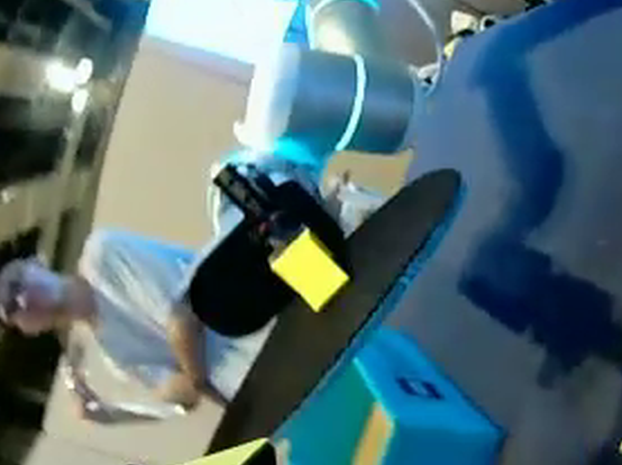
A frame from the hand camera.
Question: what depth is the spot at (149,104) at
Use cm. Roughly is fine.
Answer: 228 cm

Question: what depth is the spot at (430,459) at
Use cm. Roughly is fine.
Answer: 46 cm

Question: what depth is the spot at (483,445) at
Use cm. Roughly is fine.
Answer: 47 cm

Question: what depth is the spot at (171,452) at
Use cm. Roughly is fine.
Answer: 236 cm

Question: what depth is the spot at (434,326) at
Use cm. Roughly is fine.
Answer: 72 cm

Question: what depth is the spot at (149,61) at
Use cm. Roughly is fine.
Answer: 223 cm

